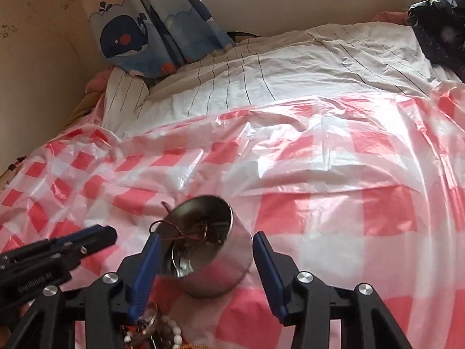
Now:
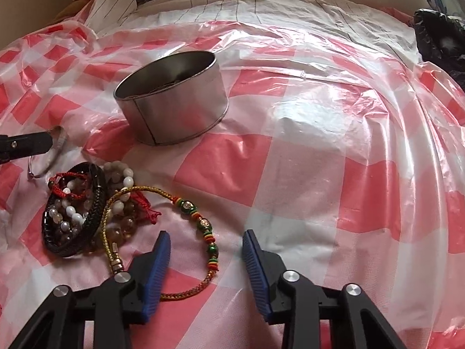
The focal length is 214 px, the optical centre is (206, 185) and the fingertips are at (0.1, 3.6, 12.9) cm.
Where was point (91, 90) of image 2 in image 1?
[125, 225]
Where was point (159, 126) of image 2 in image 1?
[195, 290]
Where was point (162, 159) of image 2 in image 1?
[202, 315]
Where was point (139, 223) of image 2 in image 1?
out of view
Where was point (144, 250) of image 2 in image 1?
out of view
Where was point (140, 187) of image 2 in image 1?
[187, 346]
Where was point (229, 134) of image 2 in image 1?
[256, 289]
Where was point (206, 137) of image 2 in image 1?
[236, 294]
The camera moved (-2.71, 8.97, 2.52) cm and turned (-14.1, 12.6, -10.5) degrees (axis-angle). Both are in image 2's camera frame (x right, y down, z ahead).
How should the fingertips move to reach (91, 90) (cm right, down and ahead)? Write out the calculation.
Same point in image 1: (125, 225)
Lens distortion: too large to triangulate
Depth ≈ 23.4 cm
Right of the camera ≈ -15.3 cm
Down from the camera ≈ -12.6 cm
Offset = (right, down, depth) − fingertips = (-15.3, -12.6, 23.4) − (0.1, 3.6, 12.9) = (-15.4, -16.2, 10.5) cm
Would closing now pinch that exact spot? no
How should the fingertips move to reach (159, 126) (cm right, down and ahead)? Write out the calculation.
Same point in image 1: (195, 290)
Lens distortion: too large to triangulate
Depth ≈ 16.1 cm
Right of the camera ≈ -3.7 cm
Down from the camera ≈ -4.6 cm
Offset = (right, down, depth) − fingertips = (-3.7, -4.6, 16.1) − (0.1, 3.6, 12.9) = (-3.8, -8.2, 3.2) cm
Would closing now pinch that exact spot? no
